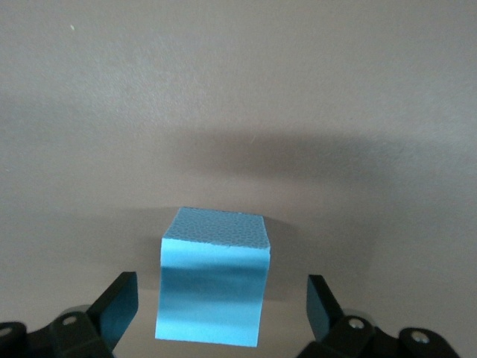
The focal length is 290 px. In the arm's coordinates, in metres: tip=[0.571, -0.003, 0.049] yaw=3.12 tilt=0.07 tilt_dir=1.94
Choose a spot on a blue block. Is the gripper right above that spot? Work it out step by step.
Blue block: pixel (214, 251)
Spot straight below the gripper: (222, 291)
Error right in the picture ≈ -0.003 m
Error up in the picture ≈ 0.030 m
Picture right, in the arm's axes = (cos(yaw), sin(yaw)) = (cos(3.12), sin(3.12)) = (-1.000, 0.022)
Picture up, in the arm's axes = (-sin(yaw), cos(yaw)) = (-0.022, -1.000)
Move = error right × picture right + error up × picture up = -0.003 × (-1.000, 0.022) + 0.030 × (-0.022, -1.000) = (0.002, -0.030) m
Target = tip + move = (0.571, -0.003) + (0.002, -0.030) = (0.573, -0.033) m
Length of the move = √(0.002² + (-0.030)²) = 0.030 m
Lined up (within 0.02 m)? 0.030 ≥ 0.02, so no
